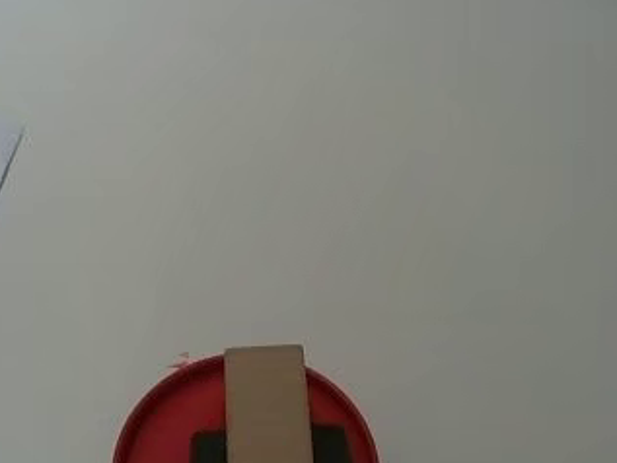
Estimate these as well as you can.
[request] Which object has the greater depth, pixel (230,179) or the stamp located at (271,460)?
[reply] pixel (230,179)
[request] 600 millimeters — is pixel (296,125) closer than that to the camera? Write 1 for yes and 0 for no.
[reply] 1
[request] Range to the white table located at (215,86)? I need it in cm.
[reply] 28.0 centimeters
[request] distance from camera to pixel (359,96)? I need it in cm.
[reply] 28.1 centimeters
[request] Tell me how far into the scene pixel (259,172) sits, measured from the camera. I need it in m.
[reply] 0.255 meters
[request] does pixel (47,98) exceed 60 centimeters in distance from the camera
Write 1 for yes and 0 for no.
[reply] 0
